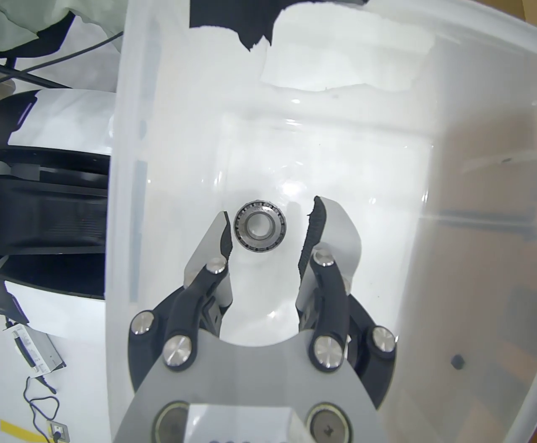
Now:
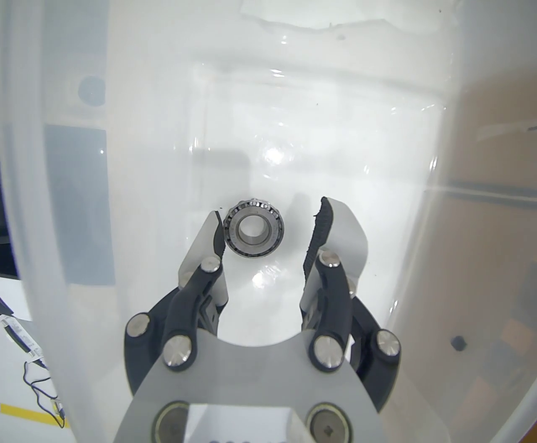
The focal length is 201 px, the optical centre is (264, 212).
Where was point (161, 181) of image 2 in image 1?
[190, 202]
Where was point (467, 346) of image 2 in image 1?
[466, 364]
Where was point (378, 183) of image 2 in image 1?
[375, 209]
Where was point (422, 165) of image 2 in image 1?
[414, 195]
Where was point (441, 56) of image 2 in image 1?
[427, 104]
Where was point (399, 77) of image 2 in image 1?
[389, 122]
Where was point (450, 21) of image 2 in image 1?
[434, 75]
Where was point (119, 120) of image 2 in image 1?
[162, 153]
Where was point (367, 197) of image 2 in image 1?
[366, 222]
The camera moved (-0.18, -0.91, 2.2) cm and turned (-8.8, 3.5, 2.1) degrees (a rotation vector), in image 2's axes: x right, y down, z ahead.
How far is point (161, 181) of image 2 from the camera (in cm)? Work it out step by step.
Match in image 1: (190, 202)
Lens distortion: small
Without the rotation = (190, 202) rotated by (8.8, -3.5, -2.1) degrees = (173, 173)
Disparity in x = 173 - 161 = 12 px
Pixels from centre = 173 - 264 = -91 px
Depth = (focal length · move right - pixels from centre · move ahead) / disparity = (201 · (-0.18) - (-91) · 2.2) / 12 = (-36.18 - (-200.2)) / 12 = 164.02 / 12 = 13.7 cm
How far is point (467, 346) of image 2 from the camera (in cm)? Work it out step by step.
Match in image 1: (466, 364)
Lens distortion: too large to triangulate
Depth ≈ 10.6 cm
